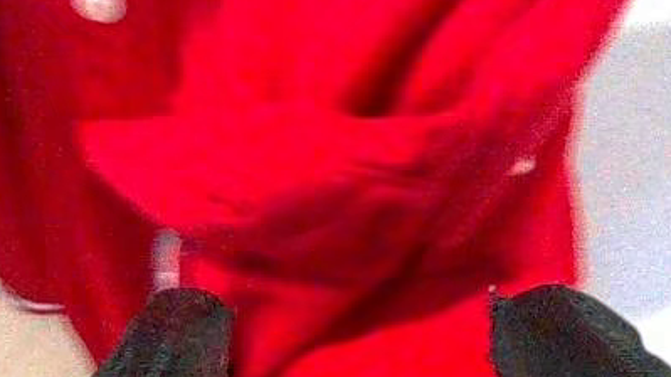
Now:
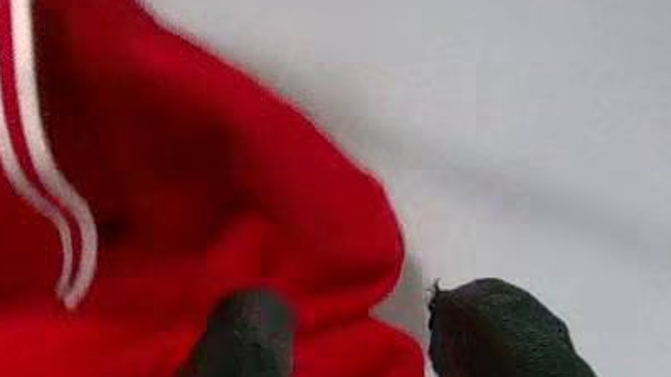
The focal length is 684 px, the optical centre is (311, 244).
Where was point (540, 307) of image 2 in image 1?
on the gripper
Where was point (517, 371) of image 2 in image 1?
on the gripper
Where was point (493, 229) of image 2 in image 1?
out of view
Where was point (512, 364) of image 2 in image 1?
on the gripper
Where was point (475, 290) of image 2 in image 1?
on the gripper
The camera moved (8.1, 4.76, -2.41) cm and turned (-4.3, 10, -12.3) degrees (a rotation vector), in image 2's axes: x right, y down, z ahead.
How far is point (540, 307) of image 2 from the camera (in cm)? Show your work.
Match in image 1: it moves with the camera, so can't triangulate
Depth by eye ≈ 8.7 cm
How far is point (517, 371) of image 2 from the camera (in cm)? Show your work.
Match in image 1: it moves with the camera, so can't triangulate
Depth by eye ≈ 7.3 cm
